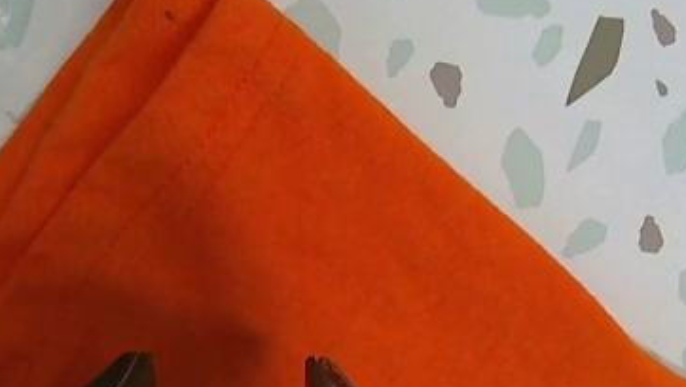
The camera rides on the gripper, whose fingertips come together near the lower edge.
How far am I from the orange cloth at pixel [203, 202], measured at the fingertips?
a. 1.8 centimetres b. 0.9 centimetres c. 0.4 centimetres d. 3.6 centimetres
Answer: d.
